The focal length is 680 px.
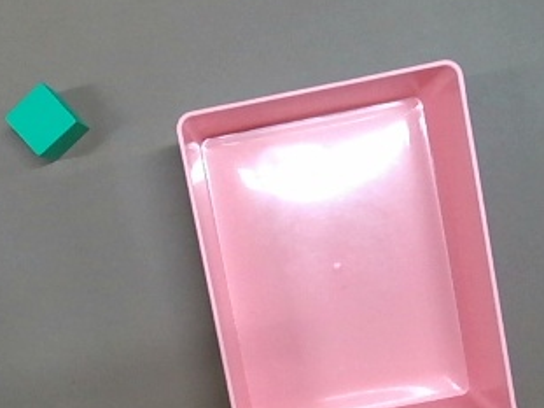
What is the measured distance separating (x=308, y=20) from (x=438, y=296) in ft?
0.97

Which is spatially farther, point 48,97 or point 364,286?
point 364,286

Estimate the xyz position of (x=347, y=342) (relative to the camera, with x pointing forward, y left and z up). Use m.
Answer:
(0.671, -0.075, -0.138)

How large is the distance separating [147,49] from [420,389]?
0.43 meters

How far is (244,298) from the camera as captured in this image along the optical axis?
67.1 cm

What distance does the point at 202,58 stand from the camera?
2.216 ft

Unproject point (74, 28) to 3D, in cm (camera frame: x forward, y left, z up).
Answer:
(67.4, 19.4, 16.9)

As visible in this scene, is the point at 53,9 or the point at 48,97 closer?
the point at 48,97

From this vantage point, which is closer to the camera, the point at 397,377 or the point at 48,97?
the point at 48,97

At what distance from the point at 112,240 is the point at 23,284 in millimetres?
102

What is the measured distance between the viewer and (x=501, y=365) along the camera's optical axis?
590 mm

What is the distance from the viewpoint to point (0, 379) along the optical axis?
0.66 m

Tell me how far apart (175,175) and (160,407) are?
23.4 centimetres

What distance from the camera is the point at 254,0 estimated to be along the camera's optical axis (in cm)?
67.8

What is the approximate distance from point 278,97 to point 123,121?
17.5 centimetres

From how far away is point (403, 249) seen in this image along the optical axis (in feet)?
2.21

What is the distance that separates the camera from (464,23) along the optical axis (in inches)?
26.82

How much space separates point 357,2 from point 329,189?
0.18 metres

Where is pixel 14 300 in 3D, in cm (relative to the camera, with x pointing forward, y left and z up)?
(66.6, 26.1, -9.7)

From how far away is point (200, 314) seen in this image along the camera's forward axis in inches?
26.38

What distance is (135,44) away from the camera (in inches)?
26.56
